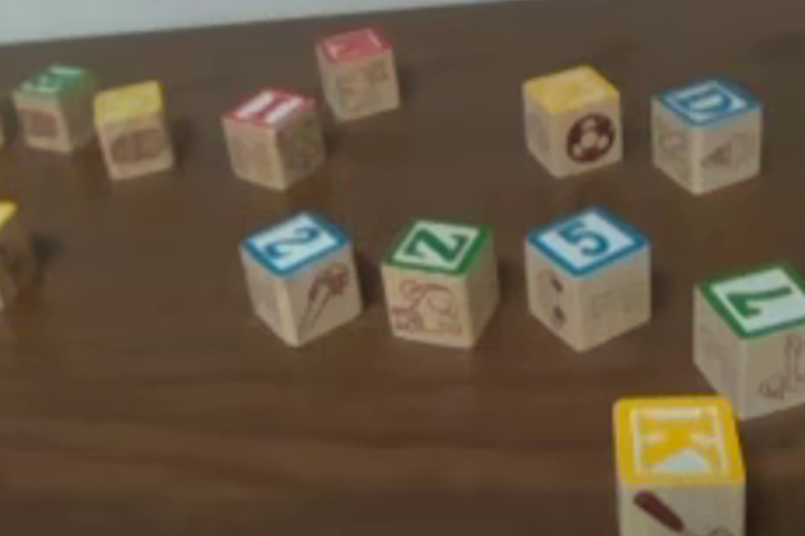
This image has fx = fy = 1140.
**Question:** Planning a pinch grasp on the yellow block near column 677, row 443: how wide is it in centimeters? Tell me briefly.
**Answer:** The yellow block near column 677, row 443 is roughly 2.9 centimetres across.

